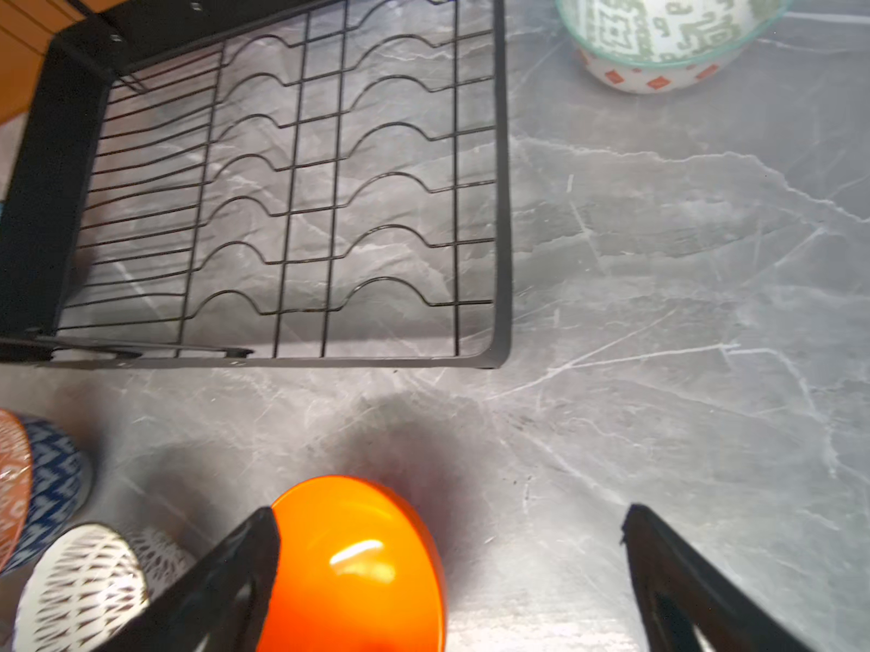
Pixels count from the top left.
Input: If the left and right halves of the photo were swapped, would the orange-white patterned bowl near column 15, row 469 end up in the left half?
Output: No
Input: Which side edge of the image is the orange-white patterned bowl near column 15, row 469 not close to, left or right?
Output: Right
